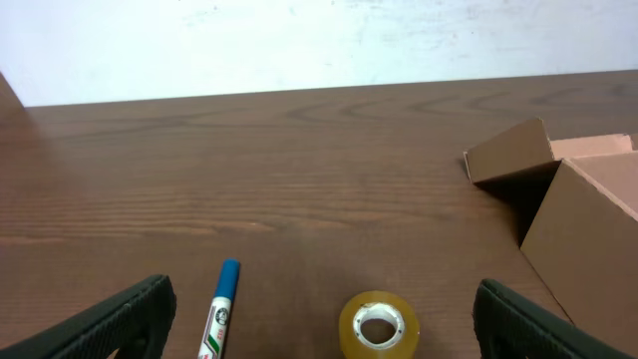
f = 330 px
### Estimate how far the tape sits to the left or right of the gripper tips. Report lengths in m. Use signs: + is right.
0.040

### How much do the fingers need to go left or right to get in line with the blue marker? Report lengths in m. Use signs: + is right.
-0.077

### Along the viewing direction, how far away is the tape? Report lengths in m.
0.238

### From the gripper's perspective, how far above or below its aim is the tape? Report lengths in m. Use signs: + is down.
0.115

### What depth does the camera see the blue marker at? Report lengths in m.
0.273

